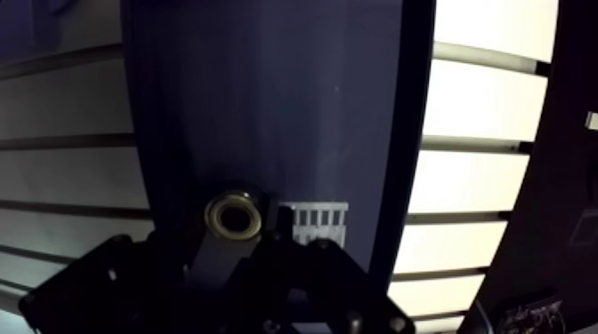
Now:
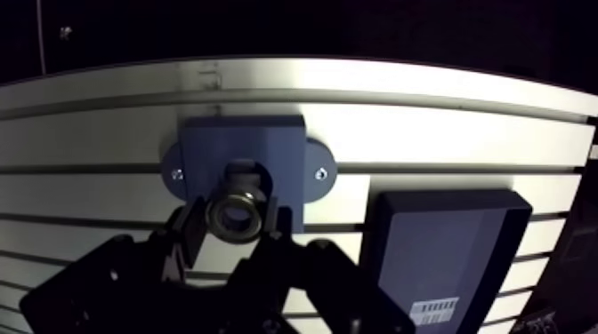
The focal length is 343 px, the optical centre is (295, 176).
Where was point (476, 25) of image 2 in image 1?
out of view
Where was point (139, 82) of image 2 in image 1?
out of view
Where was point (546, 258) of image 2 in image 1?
[525, 157]
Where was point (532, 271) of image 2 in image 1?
[501, 178]
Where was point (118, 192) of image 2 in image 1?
out of view
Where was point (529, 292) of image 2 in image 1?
[503, 224]
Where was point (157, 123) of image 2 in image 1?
out of view
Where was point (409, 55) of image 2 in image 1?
out of view
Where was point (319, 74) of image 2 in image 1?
out of view
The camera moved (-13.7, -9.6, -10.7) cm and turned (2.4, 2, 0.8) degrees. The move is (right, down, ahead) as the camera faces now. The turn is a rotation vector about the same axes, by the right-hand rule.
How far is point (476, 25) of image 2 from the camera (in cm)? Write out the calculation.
Same point in image 1: out of view, so can't triangulate
Depth by eye ≈ 19.6 cm
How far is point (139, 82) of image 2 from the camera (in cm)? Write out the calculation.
Same point in image 1: out of view, so can't triangulate
Depth by eye ≈ 20.1 cm
